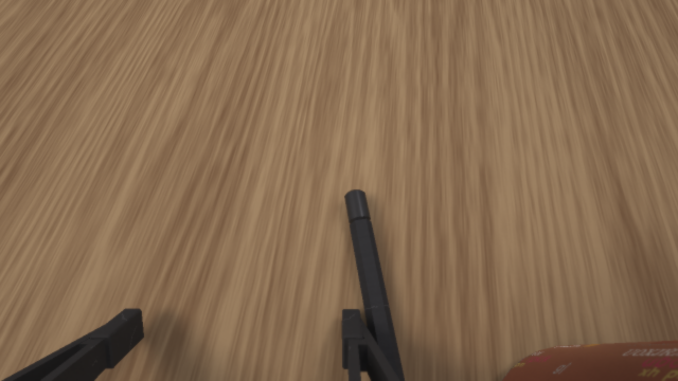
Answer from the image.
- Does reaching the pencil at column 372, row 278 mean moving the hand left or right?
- Right
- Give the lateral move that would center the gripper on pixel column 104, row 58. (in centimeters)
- 9.3 centimeters left
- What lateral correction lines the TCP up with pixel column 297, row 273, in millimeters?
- 17 millimeters right
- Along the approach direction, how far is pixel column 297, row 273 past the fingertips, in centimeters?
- 1.3 centimeters
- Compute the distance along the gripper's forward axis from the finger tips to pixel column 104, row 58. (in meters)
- 0.083 meters
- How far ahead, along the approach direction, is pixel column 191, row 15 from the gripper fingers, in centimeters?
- 10.1 centimeters
